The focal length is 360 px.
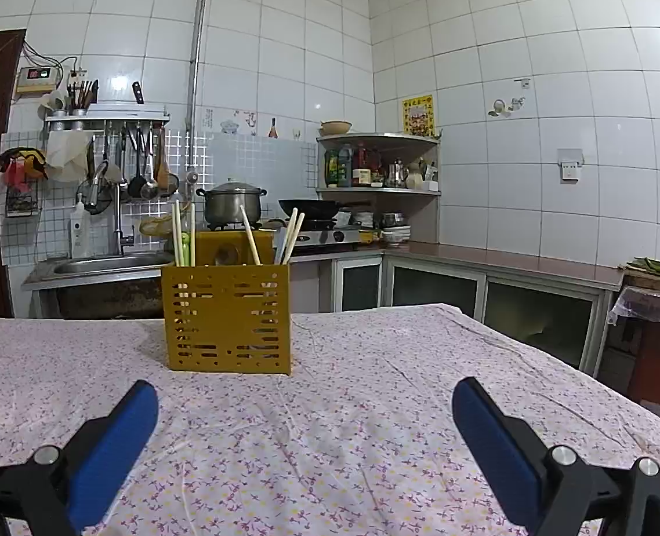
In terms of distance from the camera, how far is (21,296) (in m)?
1.16

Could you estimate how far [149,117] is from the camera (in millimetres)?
1374

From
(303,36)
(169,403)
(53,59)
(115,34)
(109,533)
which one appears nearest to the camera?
(109,533)

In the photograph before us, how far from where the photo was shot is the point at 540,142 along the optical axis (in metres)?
1.57

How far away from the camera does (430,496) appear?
0.21 meters

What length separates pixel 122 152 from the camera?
4.378 ft

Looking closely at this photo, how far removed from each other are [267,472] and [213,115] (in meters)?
1.81

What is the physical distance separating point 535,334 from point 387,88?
1.92 metres

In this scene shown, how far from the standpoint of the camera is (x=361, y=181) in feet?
6.75

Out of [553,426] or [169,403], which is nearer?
[553,426]

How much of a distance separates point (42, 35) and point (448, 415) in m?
2.03

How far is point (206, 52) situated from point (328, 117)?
0.89 m

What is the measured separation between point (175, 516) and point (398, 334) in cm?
42.2

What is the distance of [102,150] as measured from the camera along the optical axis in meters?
1.31

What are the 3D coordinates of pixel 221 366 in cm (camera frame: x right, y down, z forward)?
(-12.9, 11.8, 40.3)

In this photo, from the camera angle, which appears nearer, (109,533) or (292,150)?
(109,533)

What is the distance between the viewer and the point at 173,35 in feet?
4.72

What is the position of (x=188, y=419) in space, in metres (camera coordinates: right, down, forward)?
(-0.131, 0.143, 0.295)

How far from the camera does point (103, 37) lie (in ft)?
3.95

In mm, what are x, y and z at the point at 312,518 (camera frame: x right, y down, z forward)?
(-8, 160, 187)

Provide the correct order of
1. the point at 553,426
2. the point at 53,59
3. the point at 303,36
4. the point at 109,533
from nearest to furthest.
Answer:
the point at 109,533 < the point at 553,426 < the point at 53,59 < the point at 303,36

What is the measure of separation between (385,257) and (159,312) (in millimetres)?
1070

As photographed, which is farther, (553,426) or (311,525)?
(553,426)
